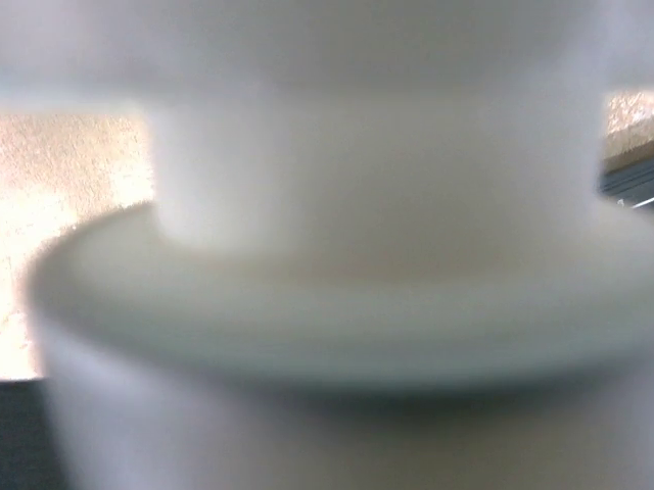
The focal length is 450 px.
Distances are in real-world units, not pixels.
what is distance between the spot at <52, 203> and the spot at <77, 208>
0.3 in

Please verify whether the lens is less than 3 in from the spot at <24, 321>.
1) Yes
2) No
2

Let me know the depth of the spot at <96, 195>.
1) 4.5 in
2) 1.9 in
3) 2.9 in
4) 7.0 in
4

